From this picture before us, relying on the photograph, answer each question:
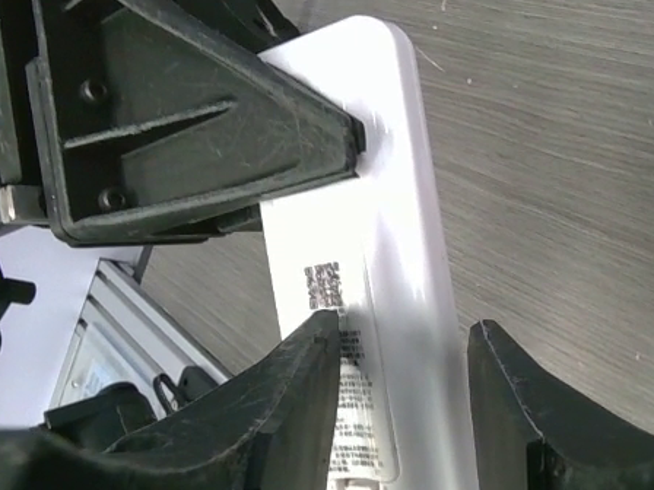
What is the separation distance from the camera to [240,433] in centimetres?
8.1

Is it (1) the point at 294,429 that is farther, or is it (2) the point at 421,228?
(2) the point at 421,228

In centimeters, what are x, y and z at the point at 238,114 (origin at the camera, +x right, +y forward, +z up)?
(-2.0, 15.5, 3.1)

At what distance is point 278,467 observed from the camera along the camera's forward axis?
3.29 inches

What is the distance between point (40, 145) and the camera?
176mm

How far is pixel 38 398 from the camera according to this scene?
0.75 meters

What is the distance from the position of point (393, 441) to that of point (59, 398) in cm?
68.7

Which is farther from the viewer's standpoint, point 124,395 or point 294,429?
point 124,395

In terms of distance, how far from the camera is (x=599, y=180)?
343mm

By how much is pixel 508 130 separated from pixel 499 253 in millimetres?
79

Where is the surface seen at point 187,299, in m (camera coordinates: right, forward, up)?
(-0.127, 0.610, -0.051)

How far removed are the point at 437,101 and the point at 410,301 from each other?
1.047ft

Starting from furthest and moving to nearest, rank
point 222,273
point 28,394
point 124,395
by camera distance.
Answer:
point 28,394 > point 222,273 > point 124,395

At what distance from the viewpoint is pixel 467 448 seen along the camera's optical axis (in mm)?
143

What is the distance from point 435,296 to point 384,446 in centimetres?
3.8

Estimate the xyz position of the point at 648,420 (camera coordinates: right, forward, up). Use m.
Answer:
(0.167, 0.304, -0.091)

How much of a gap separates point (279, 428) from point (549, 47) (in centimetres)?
36.0

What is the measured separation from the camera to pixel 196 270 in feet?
1.99

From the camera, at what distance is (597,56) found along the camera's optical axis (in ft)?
1.17

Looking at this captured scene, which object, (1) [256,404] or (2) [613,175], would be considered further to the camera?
(2) [613,175]

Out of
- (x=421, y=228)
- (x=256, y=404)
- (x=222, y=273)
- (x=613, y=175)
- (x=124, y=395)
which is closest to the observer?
(x=256, y=404)

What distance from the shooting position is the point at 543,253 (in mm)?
361

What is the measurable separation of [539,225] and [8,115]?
0.28m
